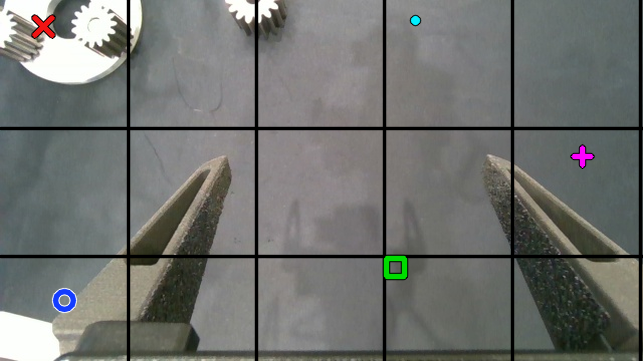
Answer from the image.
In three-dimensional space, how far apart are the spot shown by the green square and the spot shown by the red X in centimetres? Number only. 40.3
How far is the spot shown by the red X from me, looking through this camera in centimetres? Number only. 30.8
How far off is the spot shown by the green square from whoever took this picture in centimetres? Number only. 30.5
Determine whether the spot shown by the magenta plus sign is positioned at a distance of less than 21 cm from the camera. No
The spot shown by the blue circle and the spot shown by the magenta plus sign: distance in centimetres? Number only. 51.5
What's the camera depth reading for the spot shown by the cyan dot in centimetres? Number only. 31.6
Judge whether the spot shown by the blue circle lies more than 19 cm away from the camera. Yes
